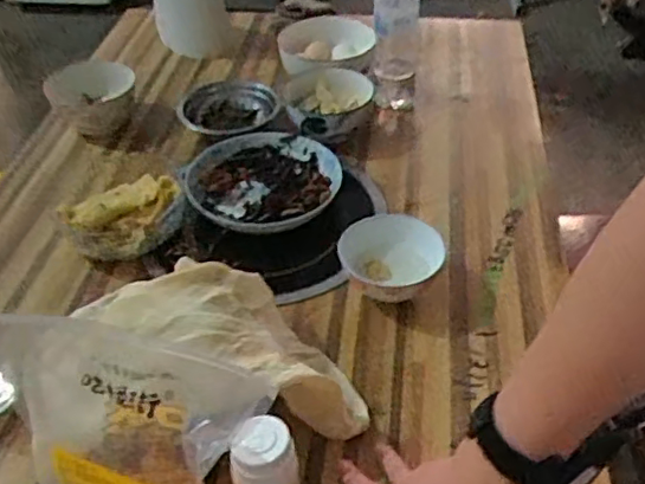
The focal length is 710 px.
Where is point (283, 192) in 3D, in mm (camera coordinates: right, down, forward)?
(-50, -64, 915)

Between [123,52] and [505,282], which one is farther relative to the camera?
[123,52]

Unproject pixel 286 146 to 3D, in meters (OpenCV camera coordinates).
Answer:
(-0.050, -0.134, 0.990)

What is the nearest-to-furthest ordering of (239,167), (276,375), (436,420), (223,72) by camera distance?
(276,375) < (436,420) < (239,167) < (223,72)

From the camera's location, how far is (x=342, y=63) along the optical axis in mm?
1050

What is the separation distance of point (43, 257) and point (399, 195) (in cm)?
44.6

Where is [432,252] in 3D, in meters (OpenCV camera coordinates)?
(0.118, 0.011, 0.757)

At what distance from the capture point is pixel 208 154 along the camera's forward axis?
98.3 centimetres

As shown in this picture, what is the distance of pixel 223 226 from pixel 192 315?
0.245 m

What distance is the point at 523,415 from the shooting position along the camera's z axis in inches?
16.50

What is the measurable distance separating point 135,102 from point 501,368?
2.238ft

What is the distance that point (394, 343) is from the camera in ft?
2.418

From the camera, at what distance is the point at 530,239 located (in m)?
0.868

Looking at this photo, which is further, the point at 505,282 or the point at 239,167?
the point at 239,167

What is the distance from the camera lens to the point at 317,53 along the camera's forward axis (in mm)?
1155

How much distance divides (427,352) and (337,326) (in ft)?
0.325

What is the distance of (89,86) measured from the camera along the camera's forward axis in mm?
1062

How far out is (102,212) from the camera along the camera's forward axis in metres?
0.844

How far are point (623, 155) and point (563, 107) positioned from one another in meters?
0.289

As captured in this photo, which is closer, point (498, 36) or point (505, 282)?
point (505, 282)

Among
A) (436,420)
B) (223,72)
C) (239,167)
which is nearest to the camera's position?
(436,420)

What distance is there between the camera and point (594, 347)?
15.28 inches

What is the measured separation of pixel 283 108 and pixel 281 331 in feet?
1.387
